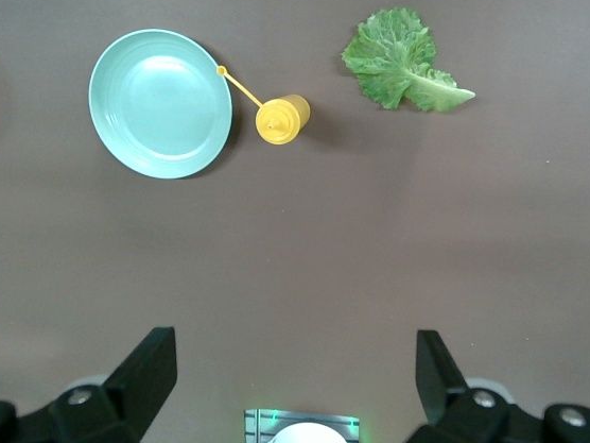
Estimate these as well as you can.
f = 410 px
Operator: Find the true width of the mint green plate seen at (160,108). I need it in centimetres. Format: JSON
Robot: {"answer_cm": 19.5}
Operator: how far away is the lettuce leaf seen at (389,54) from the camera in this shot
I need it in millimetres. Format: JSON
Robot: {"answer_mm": 528}
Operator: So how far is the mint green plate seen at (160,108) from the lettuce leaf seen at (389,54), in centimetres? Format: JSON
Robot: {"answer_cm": 32.3}
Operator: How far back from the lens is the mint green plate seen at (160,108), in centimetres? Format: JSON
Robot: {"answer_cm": 57.4}
